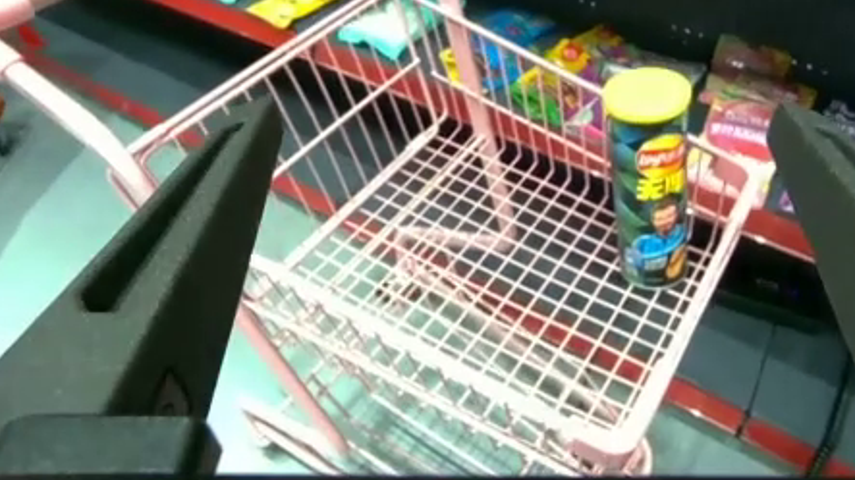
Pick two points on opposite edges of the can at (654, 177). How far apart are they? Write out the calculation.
True span ~ 5.5 cm
Endpoints: (614, 177), (684, 177)
Span in pixels = 684 - 614 = 70 px
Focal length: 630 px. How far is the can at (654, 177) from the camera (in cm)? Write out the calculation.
Depth = focal length * true span / span in pixels = 630 * 5.5 / 70 = 49.5 cm
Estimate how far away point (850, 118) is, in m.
0.876
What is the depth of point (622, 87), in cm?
50.5
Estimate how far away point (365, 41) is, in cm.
101.7
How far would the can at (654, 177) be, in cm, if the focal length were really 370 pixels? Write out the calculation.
Depth = focal length * true span / span in pixels = 370 * 5.5 / 70 = 29.1 cm
